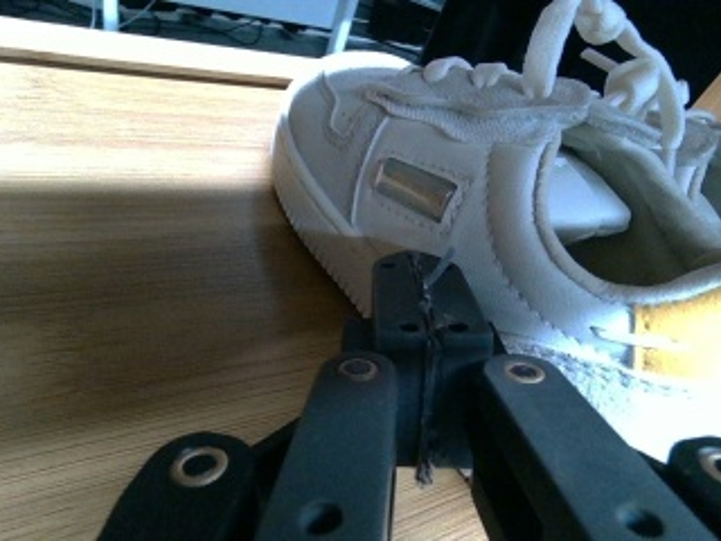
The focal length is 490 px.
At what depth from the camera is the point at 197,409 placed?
0.346 feet

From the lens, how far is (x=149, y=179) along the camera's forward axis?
0.480 feet

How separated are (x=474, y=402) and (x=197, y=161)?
0.403 feet

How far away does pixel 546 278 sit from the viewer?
0.098 metres

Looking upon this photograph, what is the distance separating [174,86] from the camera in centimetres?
18.1

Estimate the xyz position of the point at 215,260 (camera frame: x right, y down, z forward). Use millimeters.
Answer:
(-40, -3, 134)

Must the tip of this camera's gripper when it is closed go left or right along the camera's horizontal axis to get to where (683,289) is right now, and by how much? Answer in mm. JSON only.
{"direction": "right", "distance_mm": 54}

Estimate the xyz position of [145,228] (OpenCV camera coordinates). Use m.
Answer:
(-0.058, -0.011, 0.134)

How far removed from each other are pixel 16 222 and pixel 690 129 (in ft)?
0.644

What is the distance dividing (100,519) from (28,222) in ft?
0.250

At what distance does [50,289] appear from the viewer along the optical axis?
0.113m

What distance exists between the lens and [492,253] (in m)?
0.098

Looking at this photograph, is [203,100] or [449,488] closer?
[449,488]

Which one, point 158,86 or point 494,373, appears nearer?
point 494,373

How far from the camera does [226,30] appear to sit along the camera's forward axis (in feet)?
6.818

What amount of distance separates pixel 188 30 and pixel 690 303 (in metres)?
2.247

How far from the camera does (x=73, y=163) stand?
0.141 metres

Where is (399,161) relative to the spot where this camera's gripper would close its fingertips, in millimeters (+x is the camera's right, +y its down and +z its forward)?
(-3, -33, 2)

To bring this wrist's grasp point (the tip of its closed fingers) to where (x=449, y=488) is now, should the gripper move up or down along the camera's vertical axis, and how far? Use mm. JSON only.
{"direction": "down", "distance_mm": 42}

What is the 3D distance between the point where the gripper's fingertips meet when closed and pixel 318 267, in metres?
0.041

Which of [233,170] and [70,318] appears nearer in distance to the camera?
[70,318]

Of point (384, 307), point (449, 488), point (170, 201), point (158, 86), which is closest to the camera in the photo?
point (384, 307)

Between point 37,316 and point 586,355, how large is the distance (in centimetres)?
11.5

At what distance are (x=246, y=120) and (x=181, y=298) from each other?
3.40 inches

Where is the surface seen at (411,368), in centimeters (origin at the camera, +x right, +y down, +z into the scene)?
(0.8, 1.5, 7.7)

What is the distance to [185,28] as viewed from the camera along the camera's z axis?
198.0cm

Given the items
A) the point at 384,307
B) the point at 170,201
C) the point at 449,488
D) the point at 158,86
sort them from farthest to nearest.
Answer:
the point at 158,86
the point at 170,201
the point at 449,488
the point at 384,307
